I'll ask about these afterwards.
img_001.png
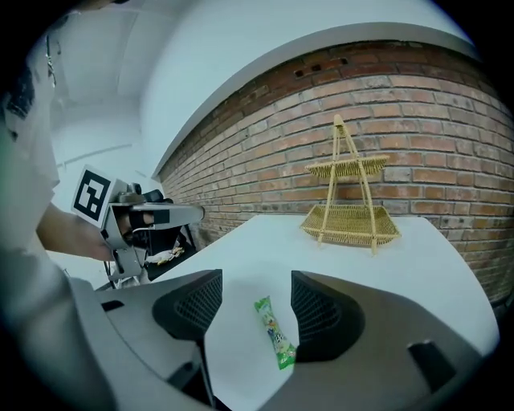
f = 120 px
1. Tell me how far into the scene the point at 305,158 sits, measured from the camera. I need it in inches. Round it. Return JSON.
{"result_in": 18}
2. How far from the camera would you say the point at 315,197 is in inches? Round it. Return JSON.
{"result_in": 19}
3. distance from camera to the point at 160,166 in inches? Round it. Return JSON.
{"result_in": 49}
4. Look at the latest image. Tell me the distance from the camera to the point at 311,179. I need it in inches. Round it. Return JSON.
{"result_in": 19}
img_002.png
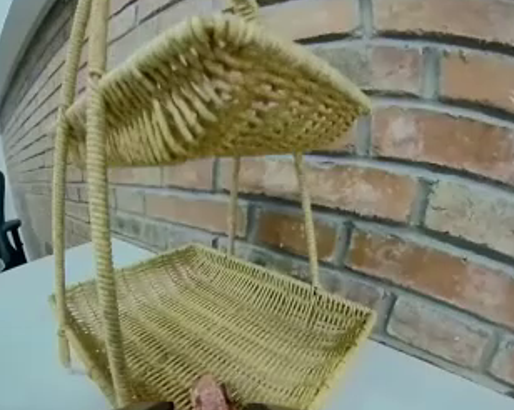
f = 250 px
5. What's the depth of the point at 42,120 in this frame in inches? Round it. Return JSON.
{"result_in": 30}
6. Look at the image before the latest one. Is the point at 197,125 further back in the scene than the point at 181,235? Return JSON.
{"result": false}
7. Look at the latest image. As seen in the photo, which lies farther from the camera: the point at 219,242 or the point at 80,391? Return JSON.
{"result": "point at 219,242"}
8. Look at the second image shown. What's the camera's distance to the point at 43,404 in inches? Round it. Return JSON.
{"result_in": 5}
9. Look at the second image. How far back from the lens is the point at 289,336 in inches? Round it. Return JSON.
{"result_in": 9}
